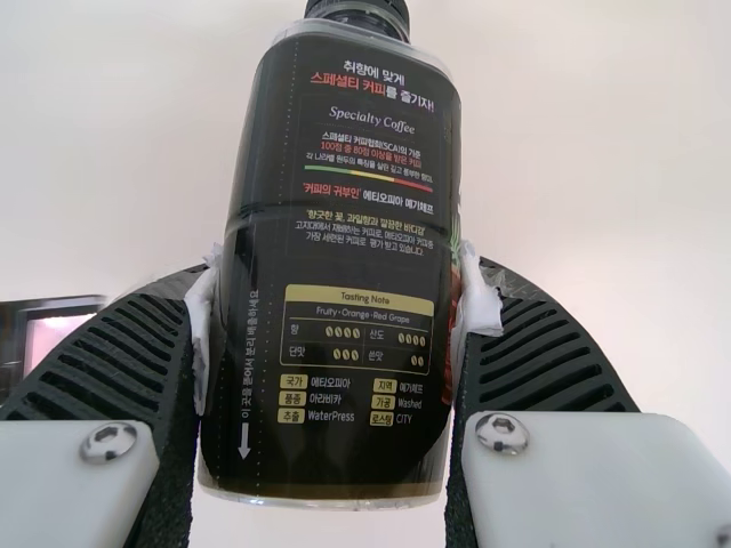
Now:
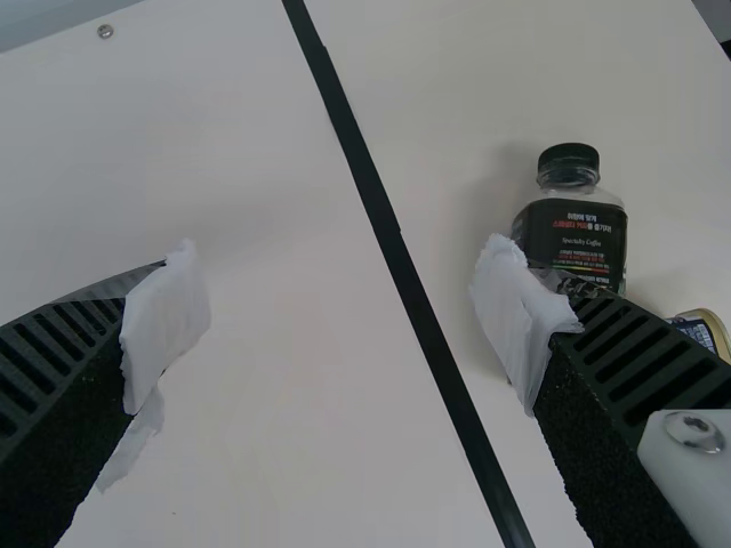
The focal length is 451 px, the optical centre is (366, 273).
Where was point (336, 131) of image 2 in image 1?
out of view
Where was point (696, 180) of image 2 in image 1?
out of view
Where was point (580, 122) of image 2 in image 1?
out of view
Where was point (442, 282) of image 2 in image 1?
out of view
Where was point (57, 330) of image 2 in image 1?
on the gripper
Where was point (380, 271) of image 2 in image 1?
out of view
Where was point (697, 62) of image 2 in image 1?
out of view
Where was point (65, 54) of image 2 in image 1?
out of view
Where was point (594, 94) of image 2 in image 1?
out of view
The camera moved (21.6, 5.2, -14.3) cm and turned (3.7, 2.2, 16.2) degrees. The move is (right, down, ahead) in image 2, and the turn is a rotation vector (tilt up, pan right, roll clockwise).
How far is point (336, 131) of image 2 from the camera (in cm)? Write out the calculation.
Match in image 1: out of view, so can't triangulate
Depth: about 37.0 cm
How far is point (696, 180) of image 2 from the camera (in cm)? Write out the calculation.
Match in image 1: out of view, so can't triangulate
Depth: about 34.7 cm
